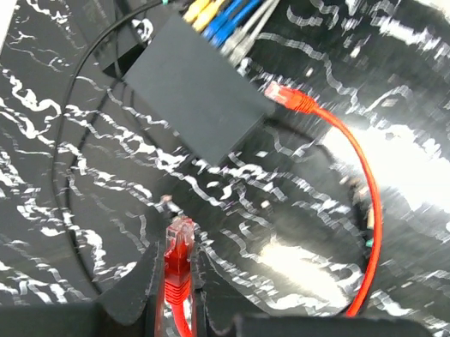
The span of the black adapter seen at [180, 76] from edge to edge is 3.7 inches.
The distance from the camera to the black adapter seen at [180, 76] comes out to 15.3 inches.
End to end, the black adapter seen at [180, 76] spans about 6.3 inches.
